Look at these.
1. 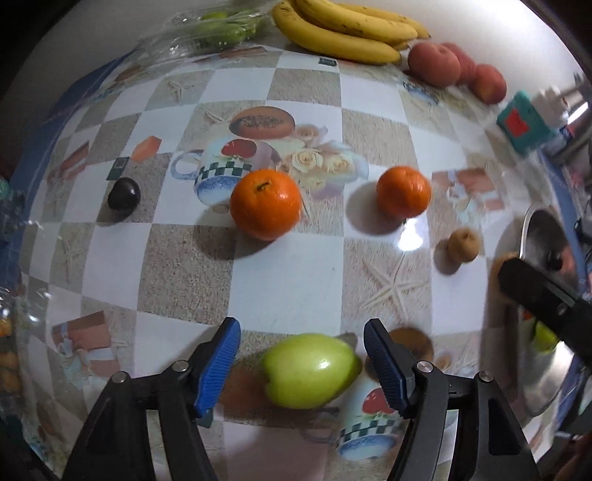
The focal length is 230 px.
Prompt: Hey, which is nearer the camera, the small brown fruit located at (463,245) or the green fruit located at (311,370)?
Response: green fruit

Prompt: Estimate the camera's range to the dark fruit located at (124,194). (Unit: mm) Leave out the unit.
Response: 119

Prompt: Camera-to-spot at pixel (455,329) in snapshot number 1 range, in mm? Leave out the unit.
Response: 134

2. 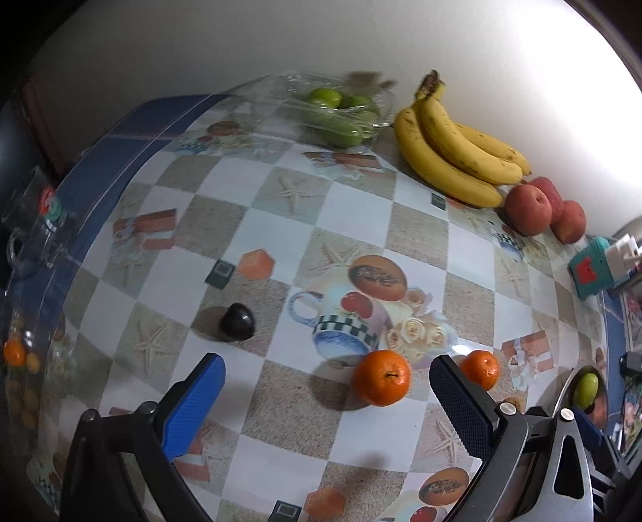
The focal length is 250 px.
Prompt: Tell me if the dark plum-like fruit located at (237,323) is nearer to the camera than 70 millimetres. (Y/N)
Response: N

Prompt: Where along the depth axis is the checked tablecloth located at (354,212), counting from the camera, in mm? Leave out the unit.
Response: 233

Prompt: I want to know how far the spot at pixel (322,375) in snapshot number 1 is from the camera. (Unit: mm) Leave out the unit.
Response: 96

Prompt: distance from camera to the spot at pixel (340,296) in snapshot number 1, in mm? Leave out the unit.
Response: 134

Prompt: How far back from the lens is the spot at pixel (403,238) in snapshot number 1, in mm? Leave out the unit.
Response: 145

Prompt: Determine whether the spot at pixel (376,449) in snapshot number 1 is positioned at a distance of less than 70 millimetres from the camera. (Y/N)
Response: N

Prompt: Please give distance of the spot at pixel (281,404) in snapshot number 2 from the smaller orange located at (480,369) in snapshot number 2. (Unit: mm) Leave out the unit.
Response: 153

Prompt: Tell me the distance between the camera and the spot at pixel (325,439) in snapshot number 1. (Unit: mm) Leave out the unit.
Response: 111

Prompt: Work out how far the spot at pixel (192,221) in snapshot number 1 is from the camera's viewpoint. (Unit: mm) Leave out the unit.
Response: 137

